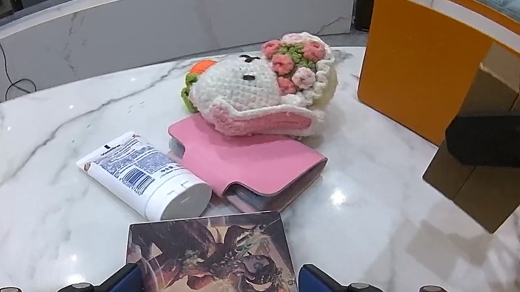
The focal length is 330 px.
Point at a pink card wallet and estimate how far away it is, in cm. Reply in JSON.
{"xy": [252, 170], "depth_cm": 20.4}
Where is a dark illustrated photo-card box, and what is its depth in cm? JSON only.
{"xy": [213, 263], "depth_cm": 16.0}
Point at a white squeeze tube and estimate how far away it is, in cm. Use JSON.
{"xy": [146, 179], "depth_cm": 19.9}
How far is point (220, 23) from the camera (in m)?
1.197
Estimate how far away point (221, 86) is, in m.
0.205
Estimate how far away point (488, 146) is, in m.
0.077
